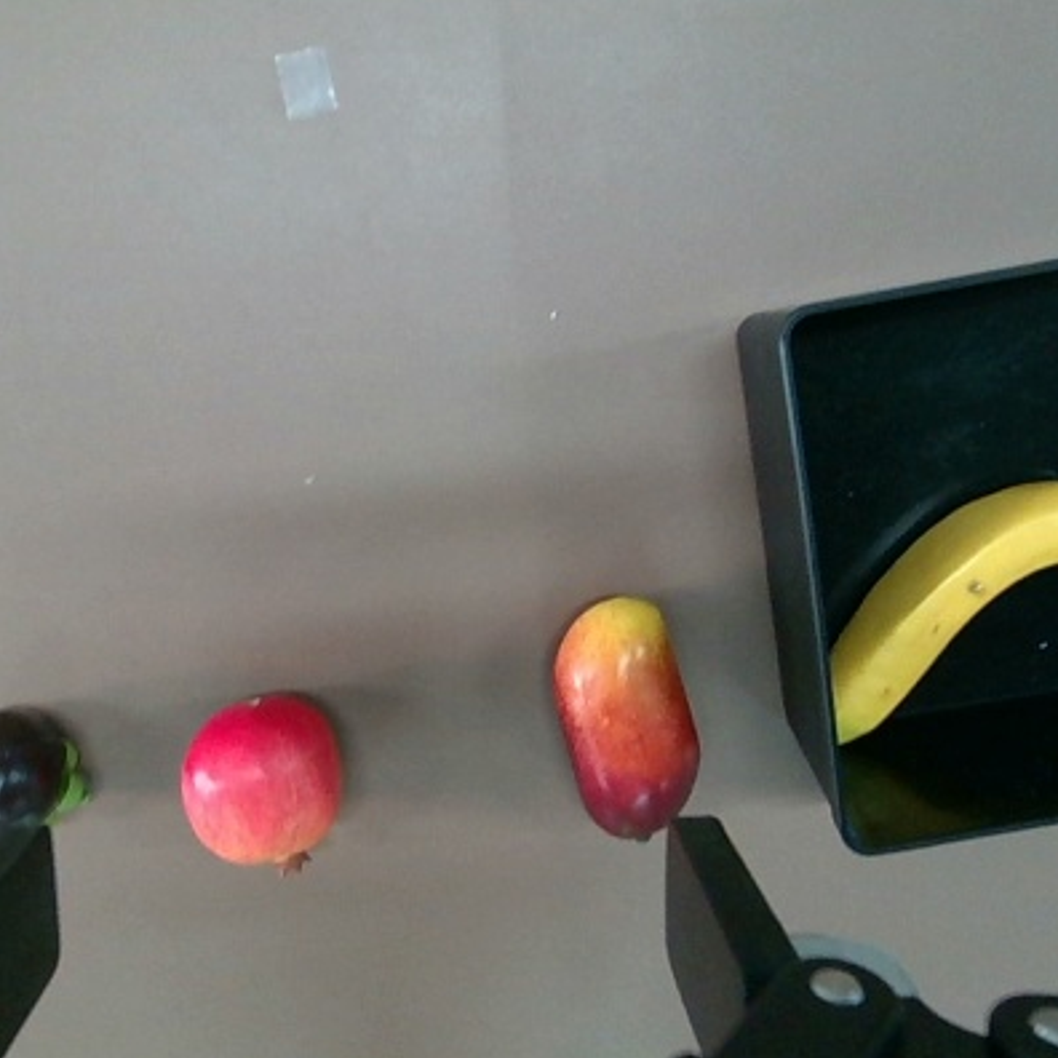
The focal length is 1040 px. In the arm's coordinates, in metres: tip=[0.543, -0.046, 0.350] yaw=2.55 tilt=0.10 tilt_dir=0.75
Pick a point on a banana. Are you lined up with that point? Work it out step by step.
Banana: pixel (1016, 533)
Spot straight below the gripper: (427, 447)
Error right in the picture ≈ 0.276 m
Error up in the picture ≈ -0.038 m
Picture right, in the arm's axes = (cos(yaw), sin(yaw)) = (cos(2.55), sin(2.55)) = (-0.830, 0.558)
Picture up, in the arm's axes = (-sin(yaw), cos(yaw)) = (-0.558, -0.830)
Move = error right × picture right + error up × picture up = 0.276 × (-0.830, 0.558) + (-0.038) × (-0.558, -0.830) = (-0.208, 0.186) m
New position = tip + move = (0.543, -0.046) + (-0.208, 0.186) = (0.335, 0.140) m
Length of the move = √((-0.208)² + 0.186²) = 0.279 m
Lined up (within 0.02 m)? 0.279 ≥ 0.02, so no
